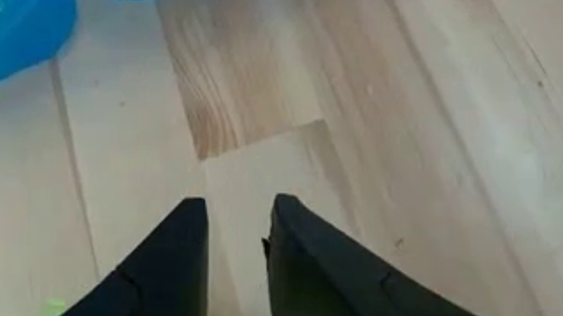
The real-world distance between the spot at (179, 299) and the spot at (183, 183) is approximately 12 cm.
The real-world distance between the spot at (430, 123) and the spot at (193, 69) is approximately 8 cm.
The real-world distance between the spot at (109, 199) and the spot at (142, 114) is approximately 3 cm.
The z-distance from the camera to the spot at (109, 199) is 19 cm.
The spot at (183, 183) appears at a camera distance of 19 cm.
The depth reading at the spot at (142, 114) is 20 cm.
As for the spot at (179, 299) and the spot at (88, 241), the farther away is the spot at (88, 241).
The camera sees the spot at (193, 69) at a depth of 20 cm.
